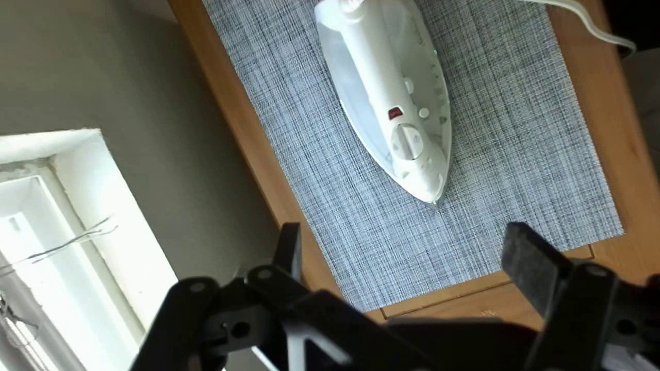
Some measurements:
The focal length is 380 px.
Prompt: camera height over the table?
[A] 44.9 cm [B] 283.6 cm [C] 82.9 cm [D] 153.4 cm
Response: A

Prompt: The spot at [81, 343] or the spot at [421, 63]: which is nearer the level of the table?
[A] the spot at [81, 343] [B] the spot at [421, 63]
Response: B

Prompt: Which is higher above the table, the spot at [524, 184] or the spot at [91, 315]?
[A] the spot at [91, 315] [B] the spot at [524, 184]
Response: A

